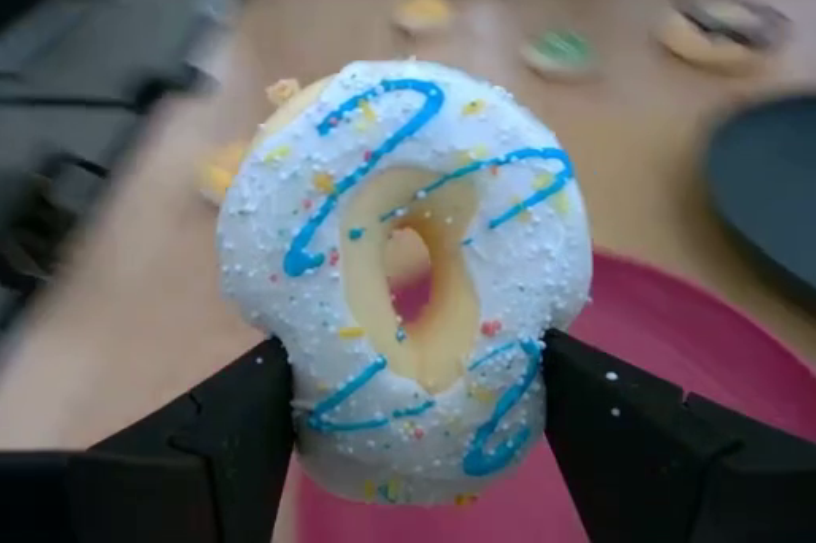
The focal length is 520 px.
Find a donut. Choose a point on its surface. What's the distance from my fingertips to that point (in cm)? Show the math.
Where the fingertips would meet: pixel (416, 347), depth ≈ 10.9 cm
Donut: pixel (402, 146), depth ≈ 8.6 cm
Ahead = object depth - fingertip depth = 8.6 - 10.9 = -2.3 cm
Right of the fingertips ≈ -0.5 cm
Down from the fingertips ≈ -3.7 cm
Straight-line distance = sqrt(ahead^2 + right^2 + down^2) = sqrt((-2.3)^2 + (-0.5)^2 + (-3.7)^2) = 4.4 cm
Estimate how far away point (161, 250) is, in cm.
28.5
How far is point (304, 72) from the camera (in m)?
0.412
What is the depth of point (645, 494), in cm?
6.9
